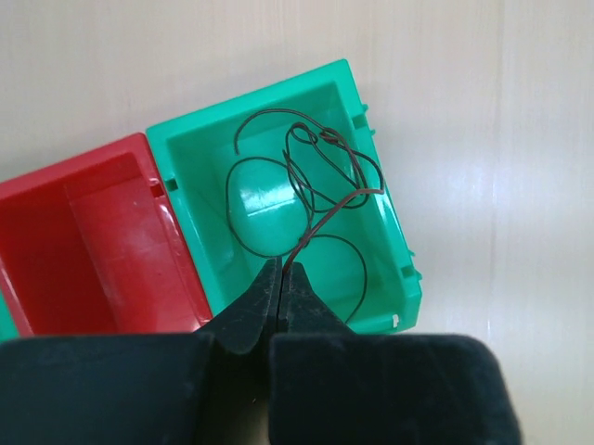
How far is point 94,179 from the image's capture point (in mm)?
237

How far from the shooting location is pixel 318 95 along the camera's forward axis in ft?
0.677

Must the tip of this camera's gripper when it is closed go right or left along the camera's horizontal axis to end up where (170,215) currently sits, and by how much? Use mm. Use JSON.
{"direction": "left", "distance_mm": 69}

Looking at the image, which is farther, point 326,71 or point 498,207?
point 498,207

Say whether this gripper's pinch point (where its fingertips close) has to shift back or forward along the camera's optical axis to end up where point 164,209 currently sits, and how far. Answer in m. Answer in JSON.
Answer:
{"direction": "forward", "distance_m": 0.061}

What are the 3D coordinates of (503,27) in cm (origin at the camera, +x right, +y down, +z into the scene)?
(14.8, -14.6, 26.1)

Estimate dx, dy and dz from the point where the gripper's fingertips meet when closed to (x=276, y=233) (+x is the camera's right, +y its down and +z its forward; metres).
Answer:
(-0.012, -0.012, 0.133)

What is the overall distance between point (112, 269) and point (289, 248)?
14.6 cm

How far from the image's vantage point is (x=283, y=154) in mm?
274

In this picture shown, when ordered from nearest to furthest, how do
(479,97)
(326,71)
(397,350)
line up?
(397,350), (326,71), (479,97)

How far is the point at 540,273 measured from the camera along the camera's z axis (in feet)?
0.921

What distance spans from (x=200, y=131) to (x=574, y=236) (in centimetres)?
28.4

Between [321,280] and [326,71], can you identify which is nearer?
[326,71]

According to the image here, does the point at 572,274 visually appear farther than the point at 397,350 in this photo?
Yes

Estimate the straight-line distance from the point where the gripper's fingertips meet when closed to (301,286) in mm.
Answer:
38

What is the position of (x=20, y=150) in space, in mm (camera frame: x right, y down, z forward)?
(-226, -62, 290)

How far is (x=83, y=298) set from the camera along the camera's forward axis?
27.0 cm

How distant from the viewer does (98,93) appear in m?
0.282

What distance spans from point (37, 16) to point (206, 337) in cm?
35.3

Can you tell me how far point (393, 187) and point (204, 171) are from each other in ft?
0.463

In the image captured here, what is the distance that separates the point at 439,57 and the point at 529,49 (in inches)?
2.55

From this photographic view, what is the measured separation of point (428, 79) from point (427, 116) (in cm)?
2.7

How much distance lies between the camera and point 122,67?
0.914ft

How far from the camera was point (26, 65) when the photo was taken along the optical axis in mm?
282

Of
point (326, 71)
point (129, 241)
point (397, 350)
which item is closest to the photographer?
point (397, 350)

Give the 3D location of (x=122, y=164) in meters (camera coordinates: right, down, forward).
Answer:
(-0.109, -0.039, 0.222)

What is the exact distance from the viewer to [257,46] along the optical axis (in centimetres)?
27.2
